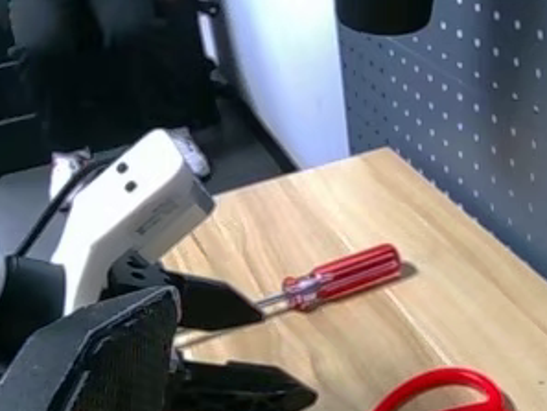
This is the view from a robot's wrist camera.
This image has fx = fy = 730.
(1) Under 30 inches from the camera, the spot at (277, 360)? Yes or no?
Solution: Yes
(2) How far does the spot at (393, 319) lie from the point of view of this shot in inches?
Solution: Around 18.4 inches.
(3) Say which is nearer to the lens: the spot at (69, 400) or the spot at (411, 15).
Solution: Pretty sure it's the spot at (69, 400).
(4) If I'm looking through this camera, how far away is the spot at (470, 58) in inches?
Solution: 20.9 inches or so.
